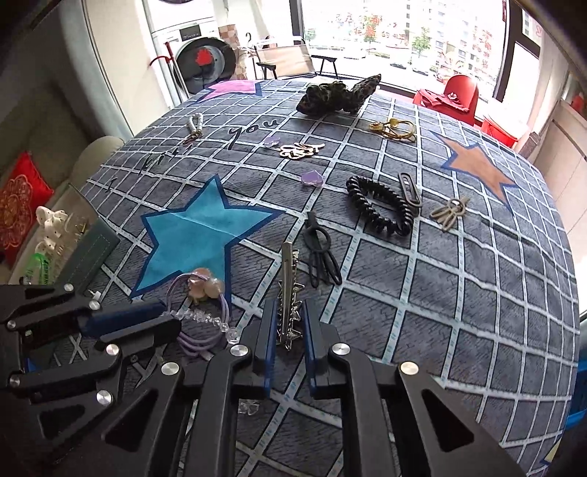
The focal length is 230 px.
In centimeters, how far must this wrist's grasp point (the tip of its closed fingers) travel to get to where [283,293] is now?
1.2

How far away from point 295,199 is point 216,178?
8.5 centimetres

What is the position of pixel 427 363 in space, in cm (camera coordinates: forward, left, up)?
(10.4, -8.4, -6.7)

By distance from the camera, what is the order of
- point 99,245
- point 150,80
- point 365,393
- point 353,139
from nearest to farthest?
point 365,393, point 99,245, point 353,139, point 150,80

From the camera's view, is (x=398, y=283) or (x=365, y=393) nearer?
(x=365, y=393)

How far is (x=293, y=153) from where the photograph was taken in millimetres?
214

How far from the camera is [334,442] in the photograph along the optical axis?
0.285ft

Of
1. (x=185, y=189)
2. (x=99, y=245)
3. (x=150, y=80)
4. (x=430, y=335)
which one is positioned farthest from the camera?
(x=150, y=80)

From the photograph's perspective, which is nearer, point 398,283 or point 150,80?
point 398,283

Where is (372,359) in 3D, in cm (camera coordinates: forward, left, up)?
(11.1, -4.8, -6.1)

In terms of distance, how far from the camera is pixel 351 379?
0.064m

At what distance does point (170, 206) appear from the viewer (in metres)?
0.193

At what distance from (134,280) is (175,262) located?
0.041 m

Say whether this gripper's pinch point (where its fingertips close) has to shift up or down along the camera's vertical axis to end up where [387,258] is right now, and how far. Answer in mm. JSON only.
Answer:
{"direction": "up", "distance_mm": 31}

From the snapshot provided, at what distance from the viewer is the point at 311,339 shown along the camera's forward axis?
0.088 metres

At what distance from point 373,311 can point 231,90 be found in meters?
0.491

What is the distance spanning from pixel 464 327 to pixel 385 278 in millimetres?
70

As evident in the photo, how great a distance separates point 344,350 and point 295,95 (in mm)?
400

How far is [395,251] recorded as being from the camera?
146mm

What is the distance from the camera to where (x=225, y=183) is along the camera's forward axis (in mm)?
199

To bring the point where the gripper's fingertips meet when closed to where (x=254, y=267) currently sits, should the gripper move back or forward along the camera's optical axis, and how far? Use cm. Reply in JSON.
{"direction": "forward", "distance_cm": 2.0}

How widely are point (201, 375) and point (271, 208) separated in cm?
13.4

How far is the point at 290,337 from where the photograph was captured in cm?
12.2

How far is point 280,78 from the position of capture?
120.1 centimetres

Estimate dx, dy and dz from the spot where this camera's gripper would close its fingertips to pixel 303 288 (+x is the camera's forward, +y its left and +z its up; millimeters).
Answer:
(9, -9, 14)

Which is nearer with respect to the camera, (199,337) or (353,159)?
(199,337)

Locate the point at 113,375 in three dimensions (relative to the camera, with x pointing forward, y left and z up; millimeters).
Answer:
(63, 73, -53)
